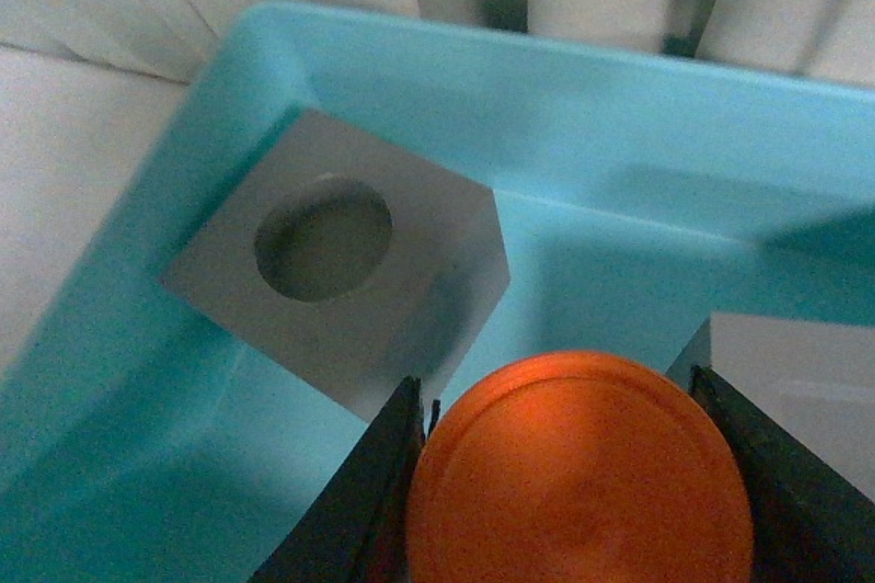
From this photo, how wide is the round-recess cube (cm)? 11.2 cm or so.
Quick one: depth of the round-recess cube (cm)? It's about 21.0 cm away.
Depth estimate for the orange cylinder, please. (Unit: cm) I'd estimate 7.9 cm.
